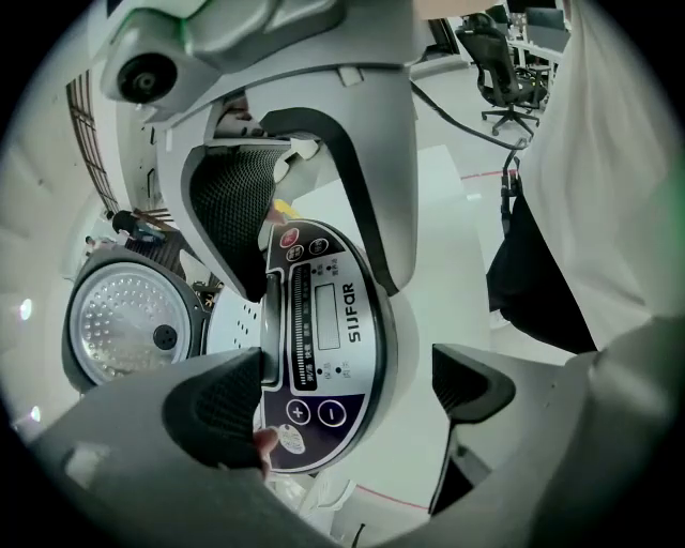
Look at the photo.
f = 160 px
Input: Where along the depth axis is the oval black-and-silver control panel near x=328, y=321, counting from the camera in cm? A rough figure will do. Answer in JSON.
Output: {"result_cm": 9}
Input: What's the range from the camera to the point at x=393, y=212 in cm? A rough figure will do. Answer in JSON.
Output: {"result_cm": 7}
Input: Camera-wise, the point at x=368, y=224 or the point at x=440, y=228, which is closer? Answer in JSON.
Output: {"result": "point at x=368, y=224"}
